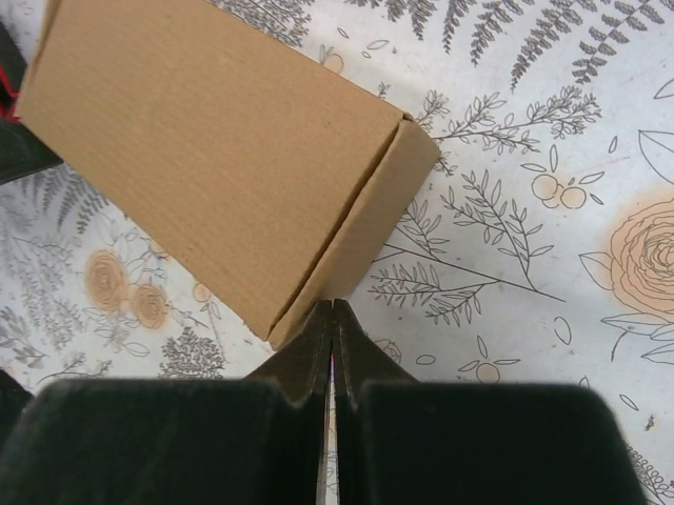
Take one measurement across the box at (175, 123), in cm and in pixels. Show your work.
Real size ≈ 18.2 cm
Edges: (41, 36), (376, 254)
Size in pixels = √((376 − 41)² + (254 − 36)²) = 400 px
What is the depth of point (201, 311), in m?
0.23
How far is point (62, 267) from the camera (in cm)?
27.8
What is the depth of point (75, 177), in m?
0.27
